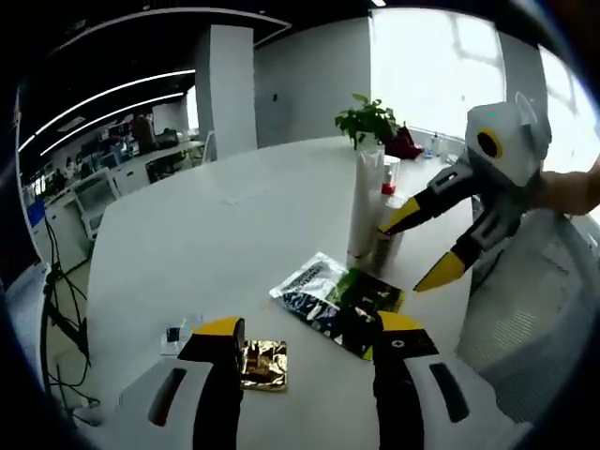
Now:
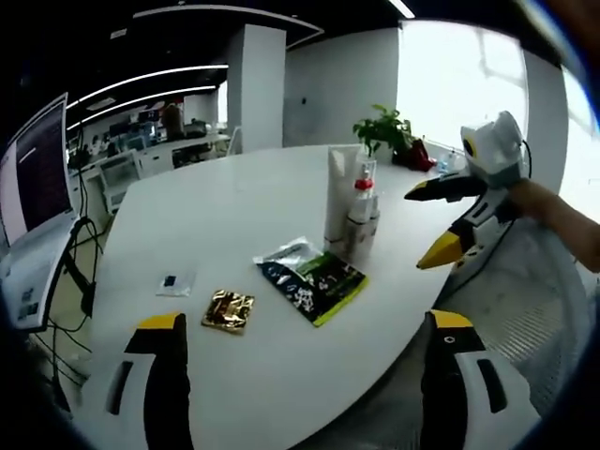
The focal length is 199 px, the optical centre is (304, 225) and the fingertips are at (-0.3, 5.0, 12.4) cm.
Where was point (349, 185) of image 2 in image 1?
[376, 191]
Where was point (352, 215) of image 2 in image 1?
[382, 225]
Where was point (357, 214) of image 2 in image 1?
[387, 223]
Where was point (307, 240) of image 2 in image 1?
[327, 257]
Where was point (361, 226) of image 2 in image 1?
[392, 237]
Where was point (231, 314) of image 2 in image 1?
[265, 368]
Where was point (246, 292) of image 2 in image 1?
[271, 337]
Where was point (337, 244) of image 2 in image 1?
[363, 258]
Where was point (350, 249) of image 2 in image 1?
[380, 263]
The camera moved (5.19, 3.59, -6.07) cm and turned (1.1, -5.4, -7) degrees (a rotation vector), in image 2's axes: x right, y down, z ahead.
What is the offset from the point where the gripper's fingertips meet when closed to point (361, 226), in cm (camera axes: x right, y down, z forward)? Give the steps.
Match in image 1: (392, 237)
Lens distortion: too large to triangulate
Depth: about 29.5 cm
Right of the camera: about 8.7 cm
Down from the camera: about 0.2 cm
From the fingertips = (right, down, depth) - fingertips = (8.7, 0.2, 29.5) - (-0.3, 5.0, 12.4) = (9.0, -4.8, 17.1) cm
Between the fingers? no
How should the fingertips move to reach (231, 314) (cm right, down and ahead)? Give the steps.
Match in image 1: (265, 368)
Lens distortion: too large to triangulate
Depth: about 23.5 cm
Right of the camera: about -9.8 cm
Down from the camera: about 11.9 cm
From the fingertips = (right, down, depth) - fingertips = (-9.8, 11.9, 23.5) - (-0.3, 5.0, 12.4) = (-9.5, 6.9, 11.1) cm
Between the fingers? no
